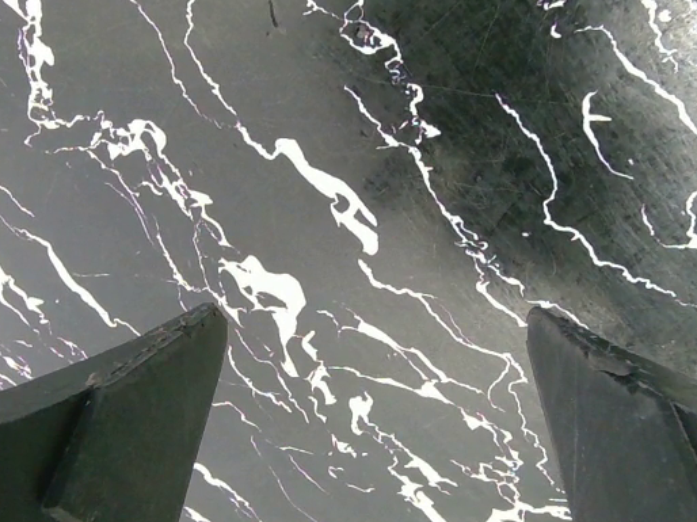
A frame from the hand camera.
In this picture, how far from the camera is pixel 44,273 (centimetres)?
approximately 27.1 centimeters
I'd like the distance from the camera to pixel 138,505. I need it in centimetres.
approximately 10.2 centimeters
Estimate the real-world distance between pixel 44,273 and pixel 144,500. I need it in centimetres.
approximately 20.6 centimeters
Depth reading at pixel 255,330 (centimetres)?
approximately 23.0 centimeters
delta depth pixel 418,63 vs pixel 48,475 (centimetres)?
approximately 8.3 centimeters
